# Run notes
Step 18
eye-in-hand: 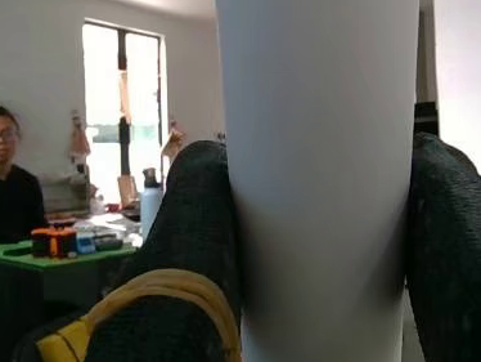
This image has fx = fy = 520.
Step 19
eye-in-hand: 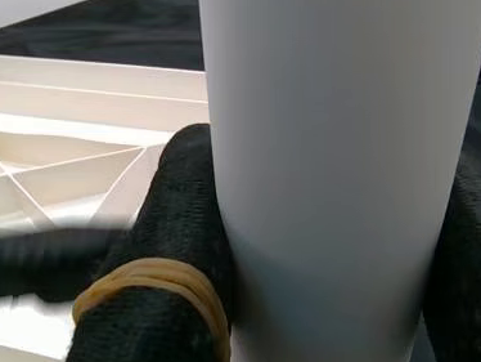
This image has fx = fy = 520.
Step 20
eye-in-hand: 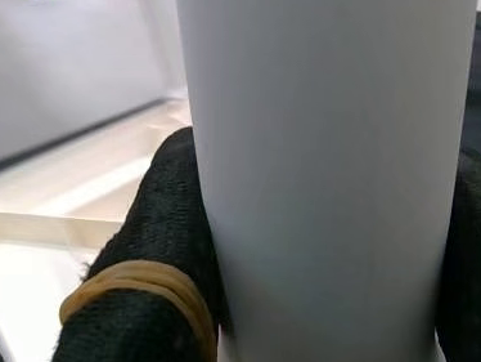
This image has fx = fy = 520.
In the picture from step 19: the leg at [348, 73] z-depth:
53 millimetres
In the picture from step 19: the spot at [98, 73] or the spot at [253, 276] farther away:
the spot at [98, 73]
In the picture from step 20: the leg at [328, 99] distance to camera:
53 millimetres
